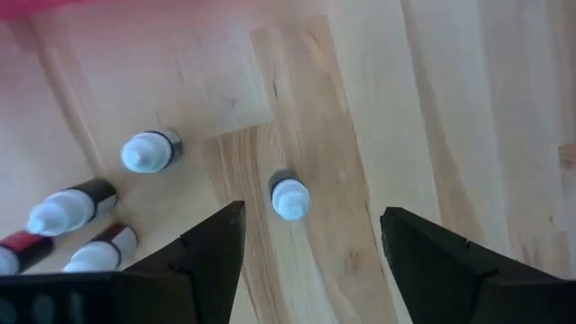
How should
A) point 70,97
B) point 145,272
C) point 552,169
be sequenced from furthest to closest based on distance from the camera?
point 552,169, point 70,97, point 145,272

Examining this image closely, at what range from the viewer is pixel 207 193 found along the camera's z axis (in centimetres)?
16.4

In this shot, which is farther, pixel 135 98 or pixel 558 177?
pixel 558 177

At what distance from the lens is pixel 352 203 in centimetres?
17.8

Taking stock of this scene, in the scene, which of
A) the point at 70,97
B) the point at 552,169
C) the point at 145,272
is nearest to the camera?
the point at 145,272

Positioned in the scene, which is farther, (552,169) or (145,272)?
(552,169)

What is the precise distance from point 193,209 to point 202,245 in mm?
101

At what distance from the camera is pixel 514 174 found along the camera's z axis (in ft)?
0.631

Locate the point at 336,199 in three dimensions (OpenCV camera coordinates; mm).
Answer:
(28, 21, 176)

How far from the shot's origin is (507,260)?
6.7 centimetres

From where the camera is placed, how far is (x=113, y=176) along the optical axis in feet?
0.509

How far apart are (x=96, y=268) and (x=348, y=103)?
0.150 m

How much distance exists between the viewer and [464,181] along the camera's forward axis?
187 mm

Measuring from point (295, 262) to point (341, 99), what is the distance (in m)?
0.101

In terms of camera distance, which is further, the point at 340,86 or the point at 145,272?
the point at 340,86

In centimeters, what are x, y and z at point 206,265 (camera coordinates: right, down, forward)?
(-1.9, 2.3, 6.7)

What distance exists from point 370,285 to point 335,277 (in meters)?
0.025

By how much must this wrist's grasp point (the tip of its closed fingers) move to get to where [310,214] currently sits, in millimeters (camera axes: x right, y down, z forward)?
(2, 11, 65)

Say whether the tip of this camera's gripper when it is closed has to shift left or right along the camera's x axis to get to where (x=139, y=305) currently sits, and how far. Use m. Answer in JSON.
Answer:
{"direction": "left", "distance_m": 0.032}

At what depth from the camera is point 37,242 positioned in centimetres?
14.4

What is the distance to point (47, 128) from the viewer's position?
0.147m

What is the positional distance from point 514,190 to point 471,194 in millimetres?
33

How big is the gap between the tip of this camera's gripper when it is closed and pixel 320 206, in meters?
0.066

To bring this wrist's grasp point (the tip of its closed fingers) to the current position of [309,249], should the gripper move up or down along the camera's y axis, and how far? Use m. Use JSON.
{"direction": "down", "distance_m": 0.033}

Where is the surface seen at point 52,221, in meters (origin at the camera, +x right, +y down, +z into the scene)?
(-0.094, 0.023, 0.114)

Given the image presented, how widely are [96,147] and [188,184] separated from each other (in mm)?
50

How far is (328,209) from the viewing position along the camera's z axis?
6.93 inches
